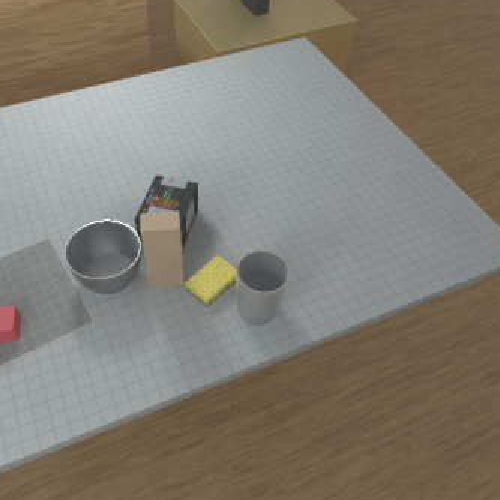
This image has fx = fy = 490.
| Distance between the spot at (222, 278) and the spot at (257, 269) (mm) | 85 mm |
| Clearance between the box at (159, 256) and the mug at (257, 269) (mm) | 114 mm |
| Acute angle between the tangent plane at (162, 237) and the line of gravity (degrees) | 1 deg |
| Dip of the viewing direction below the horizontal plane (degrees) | 51 deg |
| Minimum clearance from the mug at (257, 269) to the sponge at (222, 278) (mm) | 20 mm |
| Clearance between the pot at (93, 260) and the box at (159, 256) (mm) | 10 mm |
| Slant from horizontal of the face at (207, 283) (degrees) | 0 deg |
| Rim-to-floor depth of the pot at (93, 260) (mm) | 85 mm |
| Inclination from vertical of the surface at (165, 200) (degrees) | 90 deg |
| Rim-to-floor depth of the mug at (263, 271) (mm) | 128 mm |
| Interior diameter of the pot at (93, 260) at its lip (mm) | 149 mm |
